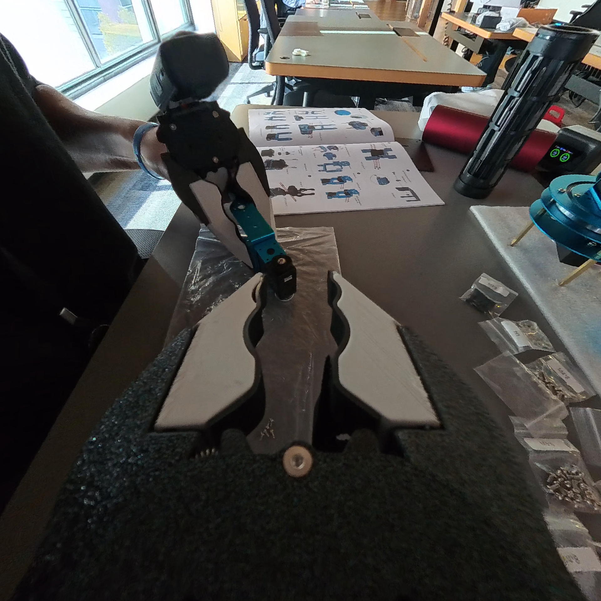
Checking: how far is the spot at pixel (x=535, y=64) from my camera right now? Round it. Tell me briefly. The spot at pixel (x=535, y=64) is at a depth of 28 cm.
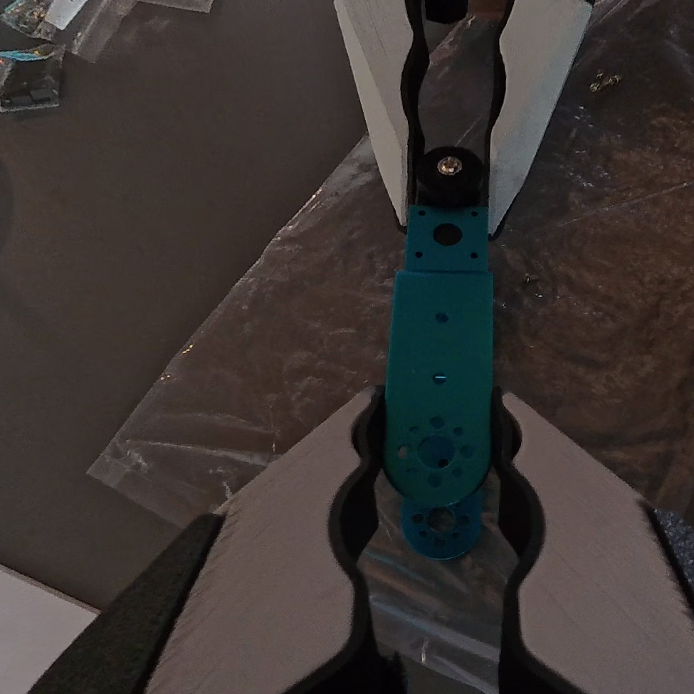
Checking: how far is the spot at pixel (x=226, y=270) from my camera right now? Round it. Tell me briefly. The spot at pixel (x=226, y=270) is at a depth of 24 cm.
